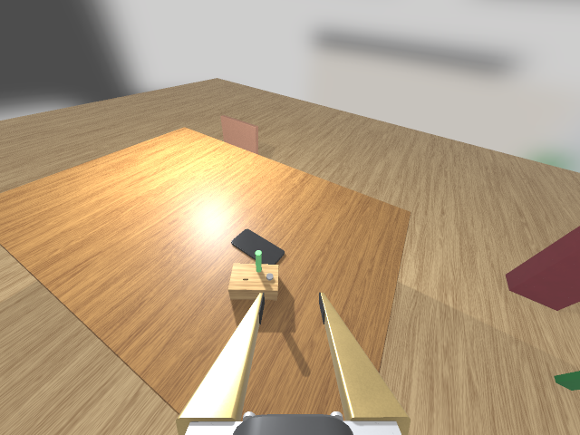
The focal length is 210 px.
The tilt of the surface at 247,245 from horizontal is 0 degrees.
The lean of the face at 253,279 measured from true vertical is 90 degrees.
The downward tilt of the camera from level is 44 degrees.
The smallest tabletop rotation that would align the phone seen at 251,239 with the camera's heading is 61 degrees.
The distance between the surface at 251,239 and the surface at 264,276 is 15.2 cm.
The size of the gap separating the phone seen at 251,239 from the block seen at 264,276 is 1.6 cm.
